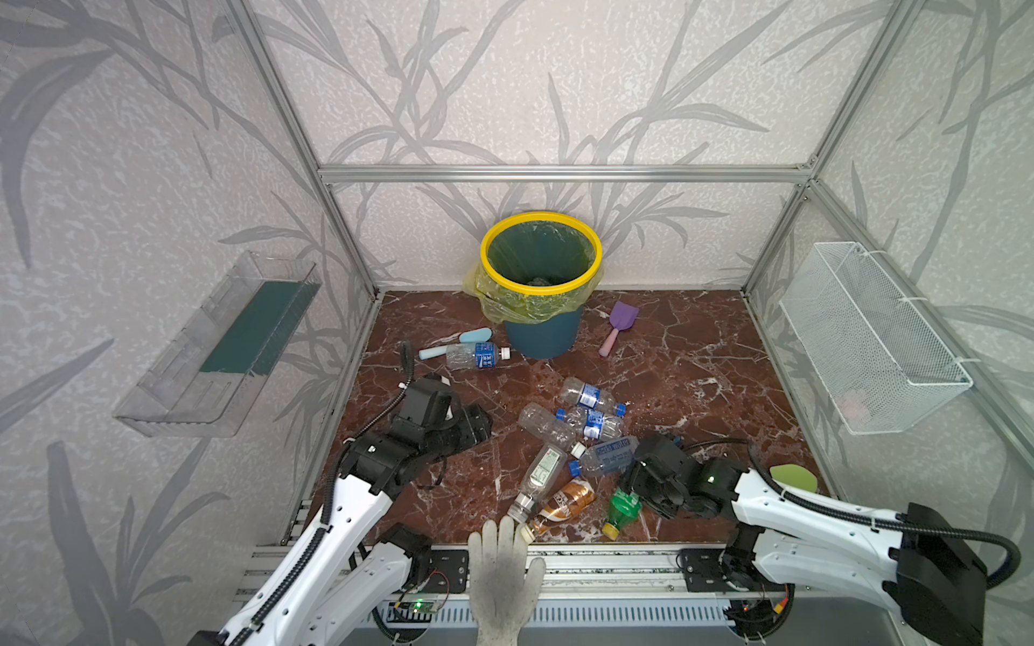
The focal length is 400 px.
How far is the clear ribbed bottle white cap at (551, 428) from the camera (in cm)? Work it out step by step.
Real size ≈ 17.9 cm
Endpoints: (517, 407), (585, 448)
Apparent size = √((585 − 517)² + (448 − 407)²) = 79 px
Distance = focal length × real size / apparent size = 400 × 17.9 / 79 = 90.6 cm
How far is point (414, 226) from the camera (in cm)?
110.8
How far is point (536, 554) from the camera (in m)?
0.780
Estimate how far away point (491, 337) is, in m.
1.112
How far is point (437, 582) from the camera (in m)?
0.734
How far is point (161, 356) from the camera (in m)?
0.589
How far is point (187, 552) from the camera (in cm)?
63.5
